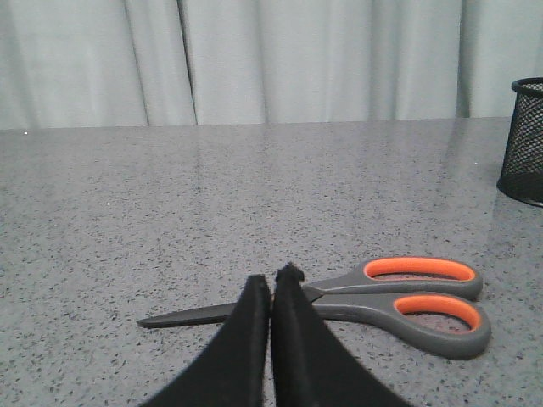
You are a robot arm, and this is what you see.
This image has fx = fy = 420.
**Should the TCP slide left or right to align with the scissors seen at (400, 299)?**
right

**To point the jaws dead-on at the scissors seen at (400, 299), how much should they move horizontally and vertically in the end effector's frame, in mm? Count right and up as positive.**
[74, -71]

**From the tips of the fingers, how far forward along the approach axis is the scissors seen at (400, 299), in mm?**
101

